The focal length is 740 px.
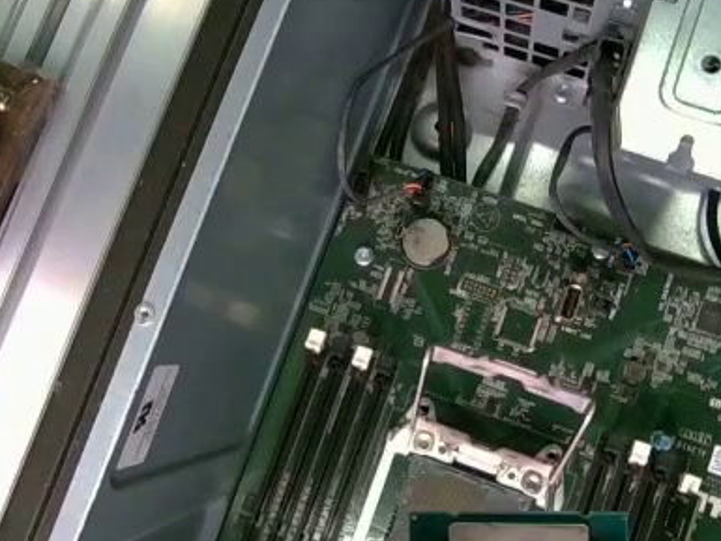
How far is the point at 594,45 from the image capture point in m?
0.276

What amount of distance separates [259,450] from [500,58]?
202 mm

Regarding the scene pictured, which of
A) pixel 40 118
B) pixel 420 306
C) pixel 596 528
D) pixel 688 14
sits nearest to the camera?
pixel 596 528

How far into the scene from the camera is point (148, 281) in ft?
0.584

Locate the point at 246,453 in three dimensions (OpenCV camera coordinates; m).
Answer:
(-0.047, 0.077, 0.319)

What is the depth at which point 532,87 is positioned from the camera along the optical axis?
32.4cm

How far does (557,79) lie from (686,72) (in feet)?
0.328

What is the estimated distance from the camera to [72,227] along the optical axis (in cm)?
37.6

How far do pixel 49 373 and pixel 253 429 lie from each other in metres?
0.118

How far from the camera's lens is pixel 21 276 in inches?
14.88

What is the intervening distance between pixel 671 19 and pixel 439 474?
0.193m

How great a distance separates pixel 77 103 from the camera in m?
0.383

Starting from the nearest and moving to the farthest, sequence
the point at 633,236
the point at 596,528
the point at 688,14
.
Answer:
the point at 596,528
the point at 688,14
the point at 633,236

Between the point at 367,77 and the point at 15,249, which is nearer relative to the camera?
the point at 367,77

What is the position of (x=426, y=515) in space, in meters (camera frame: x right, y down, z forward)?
(0.013, 0.046, 0.140)

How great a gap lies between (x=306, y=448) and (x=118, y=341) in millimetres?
152

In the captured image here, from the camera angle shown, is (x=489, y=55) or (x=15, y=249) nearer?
(x=489, y=55)

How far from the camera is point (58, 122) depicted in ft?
1.259

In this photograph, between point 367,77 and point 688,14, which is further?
point 367,77

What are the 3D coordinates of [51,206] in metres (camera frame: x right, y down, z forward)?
(-0.152, -0.032, 0.379)

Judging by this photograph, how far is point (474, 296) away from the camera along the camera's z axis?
1.022ft

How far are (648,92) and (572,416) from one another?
5.39 inches

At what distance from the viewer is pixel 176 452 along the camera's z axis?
0.246 metres
